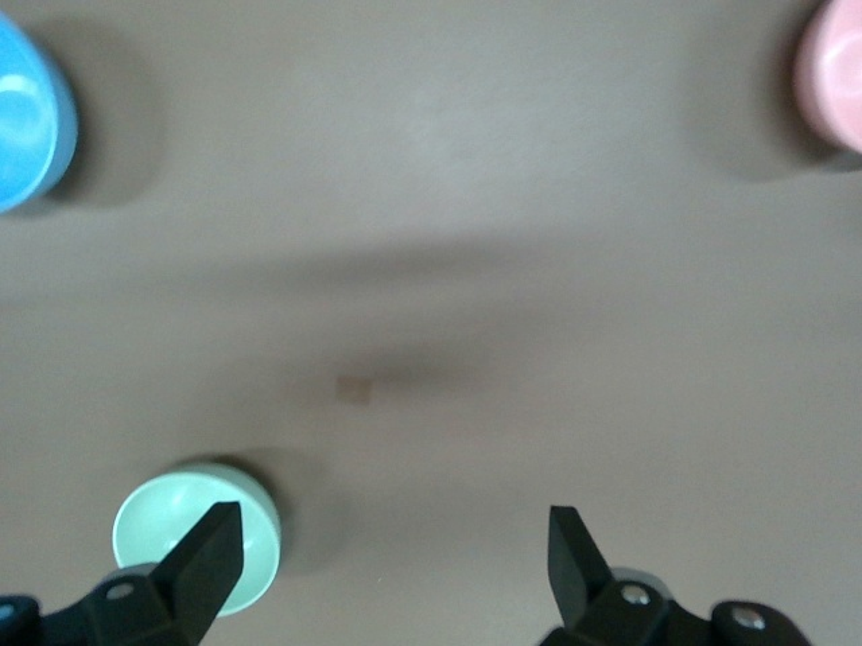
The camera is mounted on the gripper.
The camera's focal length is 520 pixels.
The lateral correction needed for the green bowl @ <162, 516> is to the left.
Per the wrist feed, pointing the jaws at the green bowl @ <162, 516> needs a move down.
The forward offset of the green bowl @ <162, 516> from the gripper's fingertips along the tool axis is 273 millimeters.
